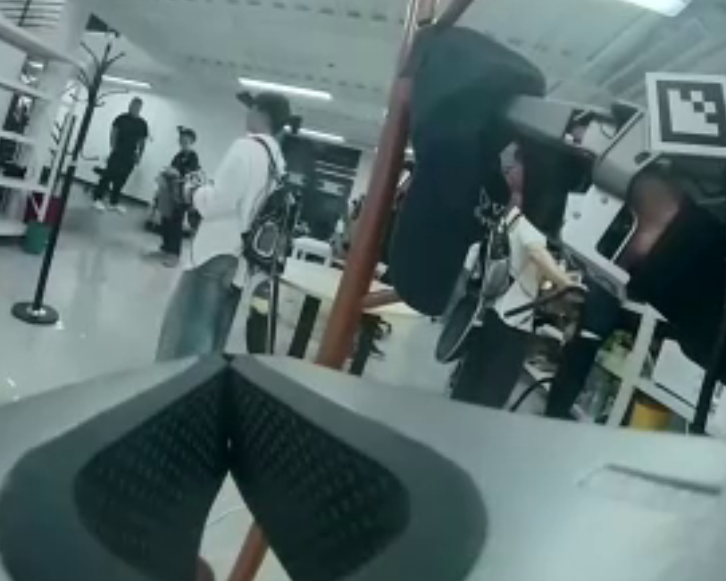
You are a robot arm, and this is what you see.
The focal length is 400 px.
* **the spot at x=483, y=9 compared to the spot at x=6, y=322, nearer:** spot at x=6, y=322
* **the spot at x=483, y=65 compared to the spot at x=221, y=9, nearer:** spot at x=483, y=65
* **the spot at x=62, y=349 compared to the spot at x=95, y=9, nearer:** spot at x=62, y=349
* **distance from the spot at x=483, y=9 to the spot at x=221, y=9 (meters):** 2.51
* **the spot at x=502, y=76 camera range (meters):** 0.32
* **the spot at x=6, y=322–the spot at x=95, y=9 distance (meters):** 3.47
